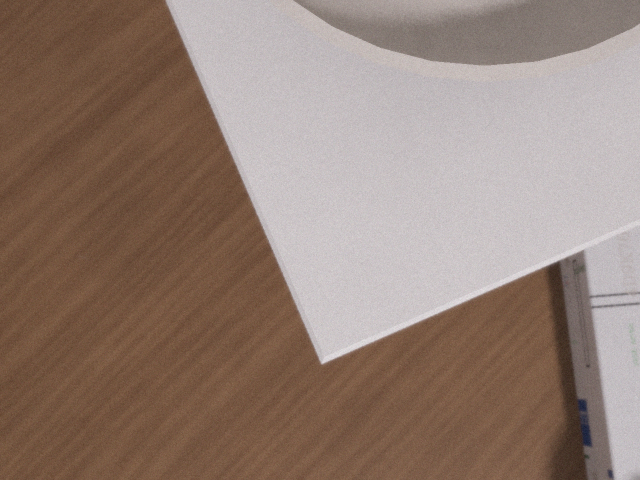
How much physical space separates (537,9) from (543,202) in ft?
0.129

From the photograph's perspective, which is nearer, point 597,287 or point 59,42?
point 597,287

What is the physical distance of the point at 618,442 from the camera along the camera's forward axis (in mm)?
365

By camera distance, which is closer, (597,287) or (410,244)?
(410,244)

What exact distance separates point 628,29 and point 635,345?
0.249 meters

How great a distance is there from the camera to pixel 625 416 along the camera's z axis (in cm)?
36.7

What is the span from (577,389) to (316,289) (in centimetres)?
27.3

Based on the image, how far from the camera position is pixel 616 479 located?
0.362 meters

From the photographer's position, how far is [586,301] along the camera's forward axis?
1.250 feet

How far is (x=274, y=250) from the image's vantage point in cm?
17.1

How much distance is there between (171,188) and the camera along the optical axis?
1.383 feet

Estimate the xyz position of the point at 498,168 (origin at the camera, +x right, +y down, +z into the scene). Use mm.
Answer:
(37, -15, 173)

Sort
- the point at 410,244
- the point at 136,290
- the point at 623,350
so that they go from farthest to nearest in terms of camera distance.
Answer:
the point at 136,290, the point at 623,350, the point at 410,244

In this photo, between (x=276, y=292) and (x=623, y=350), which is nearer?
(x=623, y=350)

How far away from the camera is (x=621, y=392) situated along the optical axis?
0.368 metres

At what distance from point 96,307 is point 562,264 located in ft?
0.752

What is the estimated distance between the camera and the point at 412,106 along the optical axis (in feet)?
0.574

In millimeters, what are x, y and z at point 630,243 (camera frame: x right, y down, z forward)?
(140, 2, 379)

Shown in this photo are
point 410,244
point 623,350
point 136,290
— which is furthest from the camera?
point 136,290

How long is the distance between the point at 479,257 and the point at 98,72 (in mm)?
313

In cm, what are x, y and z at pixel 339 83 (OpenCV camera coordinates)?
(0.4, -3.3, 17.6)

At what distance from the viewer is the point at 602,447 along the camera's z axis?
375mm

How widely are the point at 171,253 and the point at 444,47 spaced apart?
27.5cm
